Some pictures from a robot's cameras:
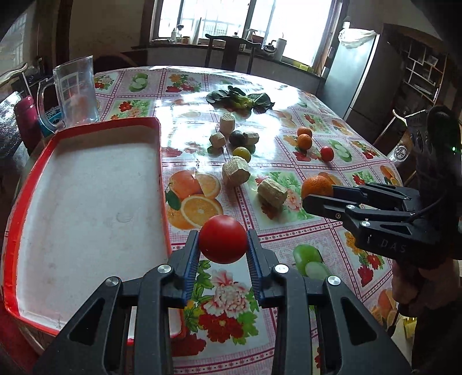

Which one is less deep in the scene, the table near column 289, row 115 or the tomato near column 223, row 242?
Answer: tomato
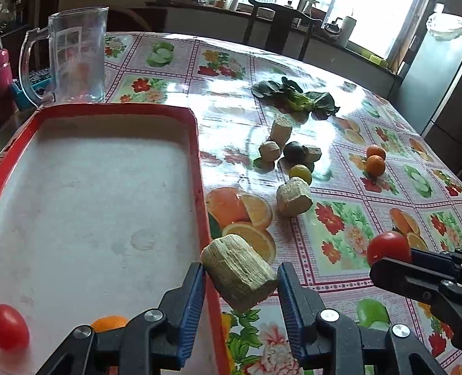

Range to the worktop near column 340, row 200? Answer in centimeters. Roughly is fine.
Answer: 28
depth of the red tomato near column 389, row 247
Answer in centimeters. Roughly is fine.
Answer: 12
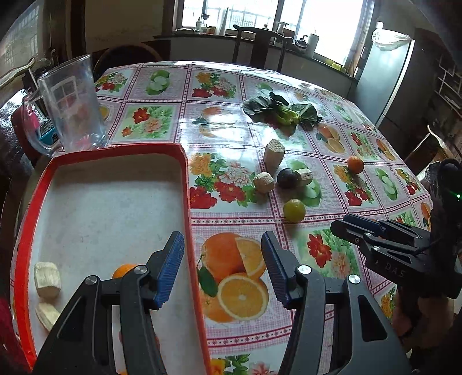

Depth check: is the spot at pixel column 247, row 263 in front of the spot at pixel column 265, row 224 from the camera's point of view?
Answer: yes
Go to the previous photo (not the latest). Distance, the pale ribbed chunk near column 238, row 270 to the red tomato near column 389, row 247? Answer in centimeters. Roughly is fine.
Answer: 9
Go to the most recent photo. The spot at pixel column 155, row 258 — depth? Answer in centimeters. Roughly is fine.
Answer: 9
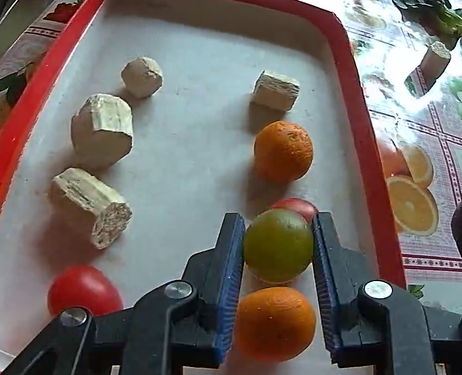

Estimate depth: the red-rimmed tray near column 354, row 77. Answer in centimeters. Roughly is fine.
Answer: 23
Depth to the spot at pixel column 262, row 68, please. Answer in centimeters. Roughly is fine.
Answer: 25
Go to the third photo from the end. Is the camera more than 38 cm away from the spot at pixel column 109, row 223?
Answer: no
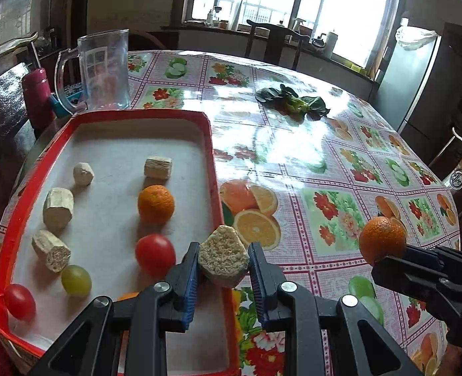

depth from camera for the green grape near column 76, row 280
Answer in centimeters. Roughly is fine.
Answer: 10
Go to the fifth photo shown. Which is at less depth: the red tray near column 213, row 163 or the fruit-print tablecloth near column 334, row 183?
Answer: red tray
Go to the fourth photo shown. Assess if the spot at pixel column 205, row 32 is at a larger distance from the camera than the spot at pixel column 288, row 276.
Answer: yes
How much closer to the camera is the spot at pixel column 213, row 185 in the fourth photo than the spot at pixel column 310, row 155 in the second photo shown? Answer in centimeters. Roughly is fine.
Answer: 10
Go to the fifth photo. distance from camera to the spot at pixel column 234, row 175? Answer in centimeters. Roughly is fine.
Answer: 24
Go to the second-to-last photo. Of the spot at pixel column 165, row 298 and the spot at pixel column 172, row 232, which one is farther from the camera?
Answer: spot at pixel column 172, row 232
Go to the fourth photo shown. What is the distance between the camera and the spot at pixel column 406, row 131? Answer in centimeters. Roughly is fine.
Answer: 25
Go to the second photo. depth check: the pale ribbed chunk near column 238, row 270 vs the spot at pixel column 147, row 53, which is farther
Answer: spot at pixel column 147, row 53
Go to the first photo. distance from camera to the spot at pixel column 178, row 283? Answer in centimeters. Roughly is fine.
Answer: 7
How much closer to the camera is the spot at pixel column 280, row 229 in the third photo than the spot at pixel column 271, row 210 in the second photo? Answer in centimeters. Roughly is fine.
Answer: 5
